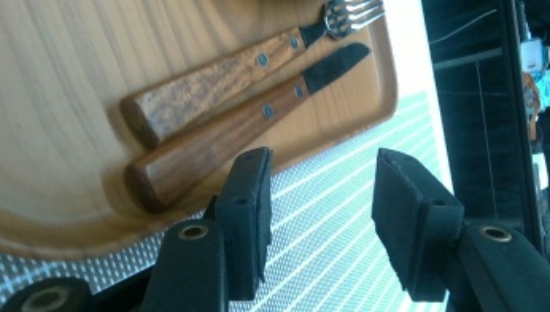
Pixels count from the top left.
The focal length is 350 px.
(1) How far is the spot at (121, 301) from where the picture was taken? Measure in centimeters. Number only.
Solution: 6.5
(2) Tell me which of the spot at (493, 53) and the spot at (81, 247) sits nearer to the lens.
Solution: spot at (81, 247)
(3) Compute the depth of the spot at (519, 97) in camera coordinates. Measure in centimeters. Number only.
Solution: 99.3
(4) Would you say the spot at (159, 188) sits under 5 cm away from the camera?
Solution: no
